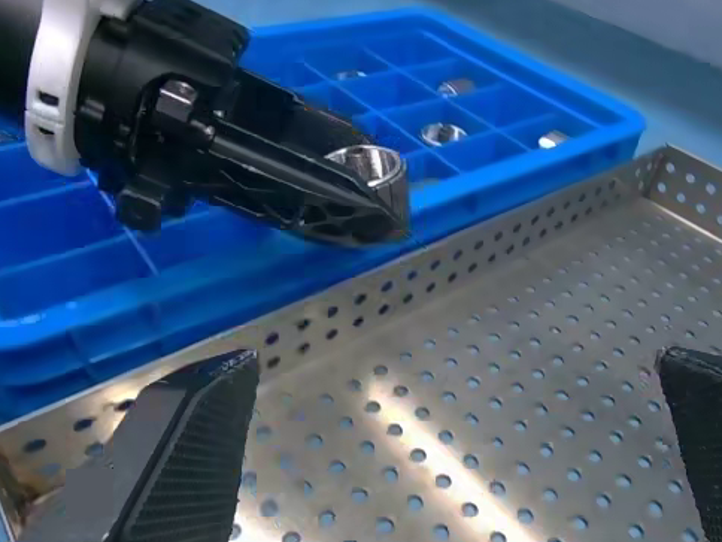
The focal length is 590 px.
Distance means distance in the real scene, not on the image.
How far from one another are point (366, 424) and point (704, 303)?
221 mm

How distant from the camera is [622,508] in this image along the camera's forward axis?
227mm

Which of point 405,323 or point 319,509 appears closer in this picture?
point 319,509

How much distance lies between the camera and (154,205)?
0.21 metres

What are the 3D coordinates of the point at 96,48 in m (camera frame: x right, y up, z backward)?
(-0.081, 0.068, -0.187)

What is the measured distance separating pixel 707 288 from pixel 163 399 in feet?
1.17

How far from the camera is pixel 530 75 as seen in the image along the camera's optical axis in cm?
45.0

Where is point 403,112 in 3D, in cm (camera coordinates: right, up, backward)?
(3.0, 11.0, -41.6)

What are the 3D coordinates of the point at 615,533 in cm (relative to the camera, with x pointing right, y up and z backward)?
(9.9, -10.2, -21.8)

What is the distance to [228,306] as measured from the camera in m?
0.25

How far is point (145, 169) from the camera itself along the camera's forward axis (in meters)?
0.20

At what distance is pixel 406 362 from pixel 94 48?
17.9 centimetres

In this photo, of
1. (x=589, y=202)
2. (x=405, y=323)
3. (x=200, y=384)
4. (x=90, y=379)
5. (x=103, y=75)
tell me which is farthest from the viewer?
(x=589, y=202)

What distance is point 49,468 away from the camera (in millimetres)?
210

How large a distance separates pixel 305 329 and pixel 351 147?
0.08 metres

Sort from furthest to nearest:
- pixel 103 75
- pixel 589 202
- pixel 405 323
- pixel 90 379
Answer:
pixel 589 202 > pixel 405 323 > pixel 90 379 > pixel 103 75

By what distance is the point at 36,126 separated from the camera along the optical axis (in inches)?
7.52

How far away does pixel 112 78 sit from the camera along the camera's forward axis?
188mm

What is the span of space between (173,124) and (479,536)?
181mm

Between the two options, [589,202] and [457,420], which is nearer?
[457,420]

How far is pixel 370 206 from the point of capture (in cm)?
22.7

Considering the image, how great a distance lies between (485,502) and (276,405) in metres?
0.10

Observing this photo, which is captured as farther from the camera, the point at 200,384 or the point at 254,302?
the point at 254,302
